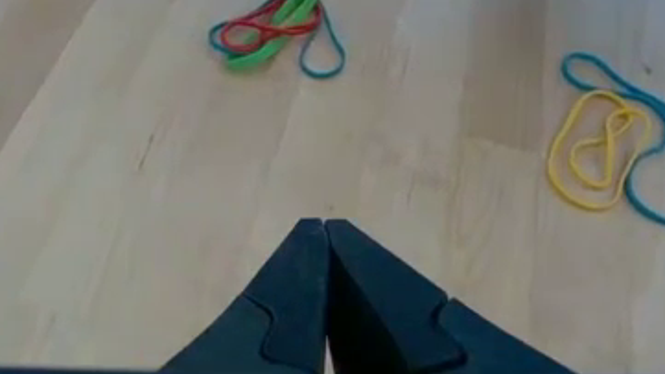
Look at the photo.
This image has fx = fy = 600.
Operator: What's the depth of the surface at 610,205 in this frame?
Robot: about 34.3 centimeters
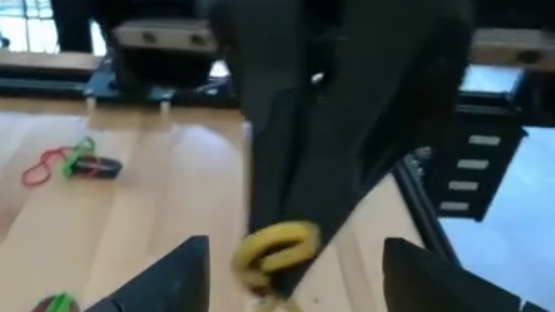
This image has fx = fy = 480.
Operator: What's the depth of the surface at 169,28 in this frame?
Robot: about 17.0 centimeters
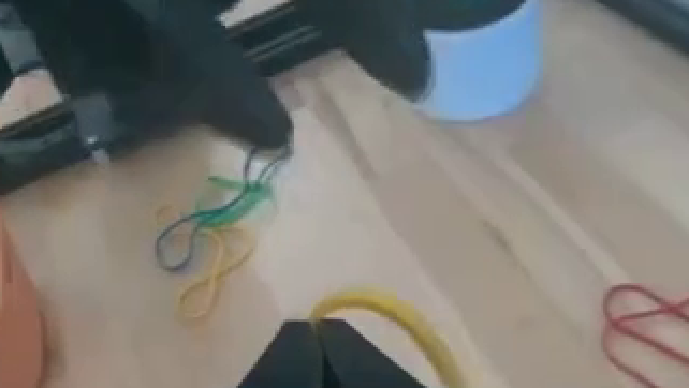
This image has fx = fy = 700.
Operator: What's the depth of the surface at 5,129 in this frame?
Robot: about 60.6 centimeters
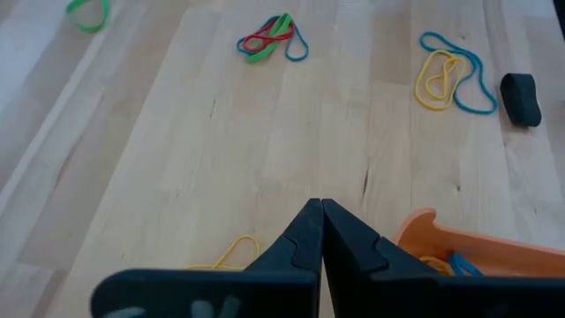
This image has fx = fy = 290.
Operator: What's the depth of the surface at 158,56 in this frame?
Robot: about 32.9 centimeters
